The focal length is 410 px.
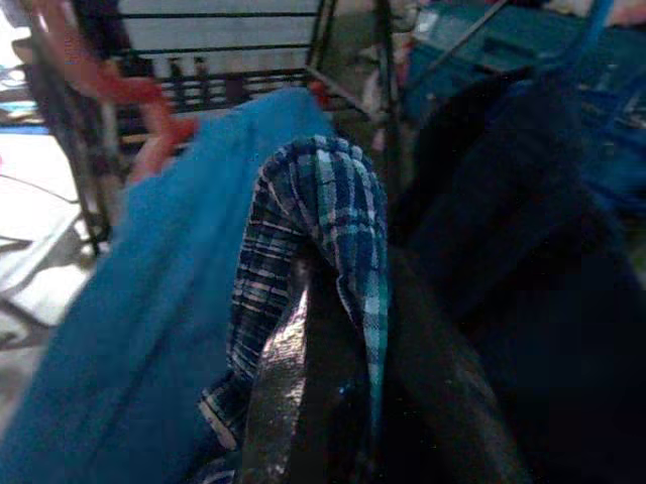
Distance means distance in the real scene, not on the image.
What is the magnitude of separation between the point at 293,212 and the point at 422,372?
3.5cm

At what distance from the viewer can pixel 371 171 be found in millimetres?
68

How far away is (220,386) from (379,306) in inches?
2.51

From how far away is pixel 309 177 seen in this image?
7.0cm

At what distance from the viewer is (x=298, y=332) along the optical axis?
60 millimetres

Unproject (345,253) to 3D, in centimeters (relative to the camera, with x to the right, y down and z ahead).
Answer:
(0.3, 0.2, 6.4)

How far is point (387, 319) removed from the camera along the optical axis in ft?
0.198

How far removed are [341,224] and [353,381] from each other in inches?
0.95

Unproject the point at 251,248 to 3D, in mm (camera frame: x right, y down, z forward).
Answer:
(-17, 1, 95)

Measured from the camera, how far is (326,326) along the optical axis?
62 mm

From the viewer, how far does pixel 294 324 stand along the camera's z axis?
0.062 metres

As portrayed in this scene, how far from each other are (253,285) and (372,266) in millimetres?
44

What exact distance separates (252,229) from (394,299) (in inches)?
1.59

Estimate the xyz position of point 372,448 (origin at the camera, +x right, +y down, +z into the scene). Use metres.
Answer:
(0.006, 0.028, 0.055)

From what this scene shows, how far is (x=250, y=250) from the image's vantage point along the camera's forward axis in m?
0.095

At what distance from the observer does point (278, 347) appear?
2.38 inches

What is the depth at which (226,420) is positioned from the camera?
0.337 feet

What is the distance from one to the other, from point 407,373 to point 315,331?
14 mm
